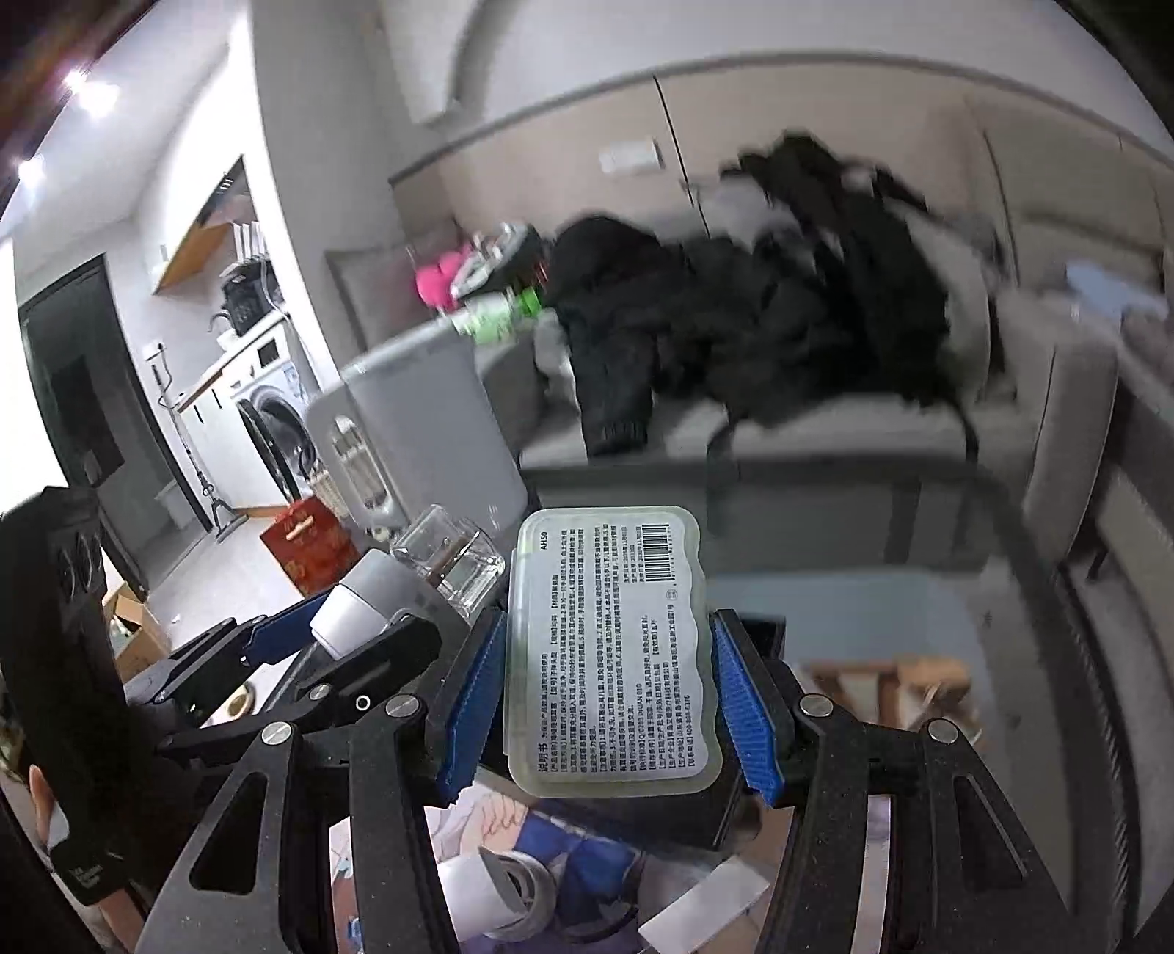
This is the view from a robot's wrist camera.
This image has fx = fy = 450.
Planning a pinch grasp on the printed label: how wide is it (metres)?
0.042
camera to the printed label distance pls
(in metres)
0.102
